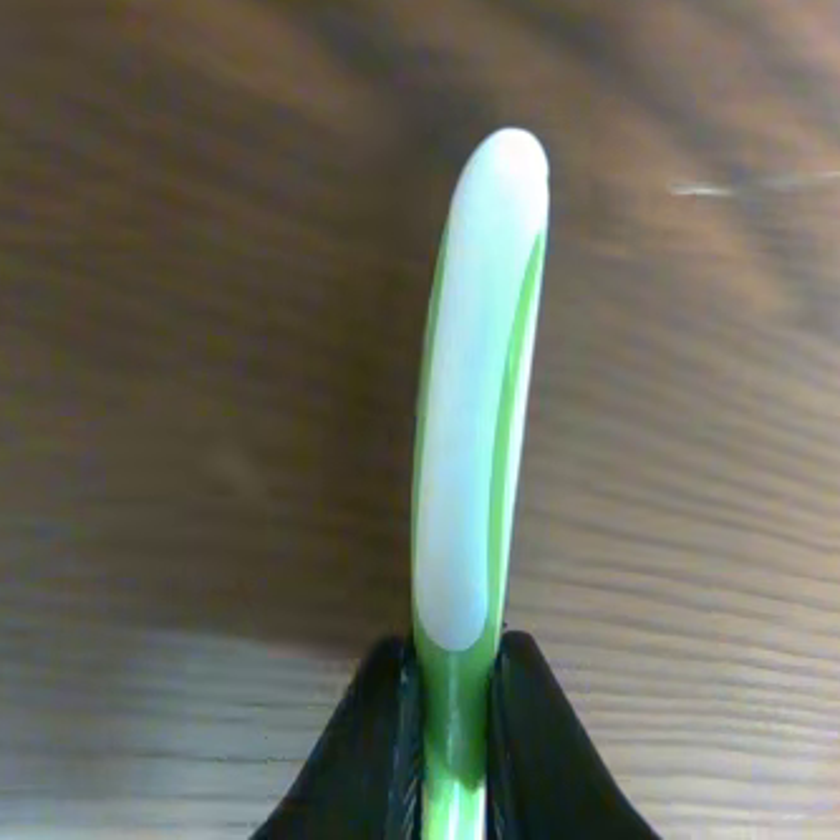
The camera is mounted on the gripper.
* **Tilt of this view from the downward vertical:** 32 deg
